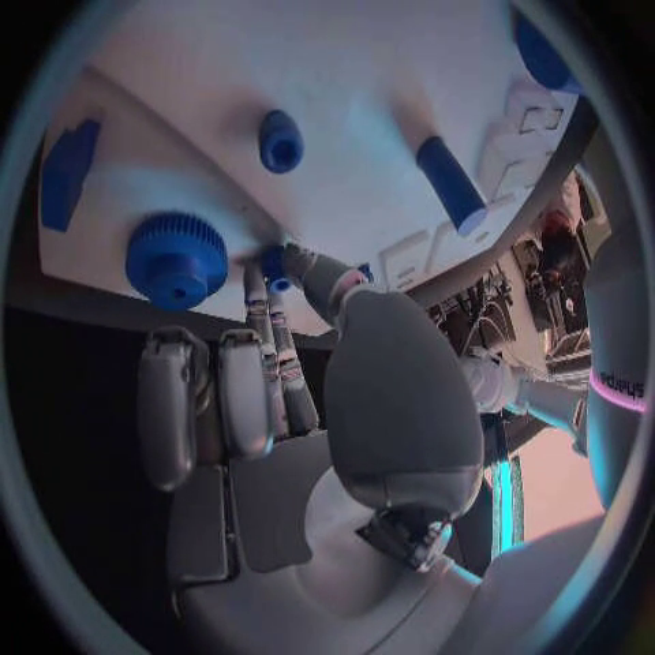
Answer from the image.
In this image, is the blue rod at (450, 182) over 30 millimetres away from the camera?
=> yes
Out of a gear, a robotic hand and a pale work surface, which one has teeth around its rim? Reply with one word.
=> Gear
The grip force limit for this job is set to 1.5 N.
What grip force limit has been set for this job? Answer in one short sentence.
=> The grip force limit is 1.5 N.
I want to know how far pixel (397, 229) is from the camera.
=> 138 millimetres
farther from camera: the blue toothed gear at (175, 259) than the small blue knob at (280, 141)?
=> yes
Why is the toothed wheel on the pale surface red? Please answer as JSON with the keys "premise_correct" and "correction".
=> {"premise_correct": false, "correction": "The toothed wheel is blue, not red."}
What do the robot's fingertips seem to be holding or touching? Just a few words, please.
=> A small blue part
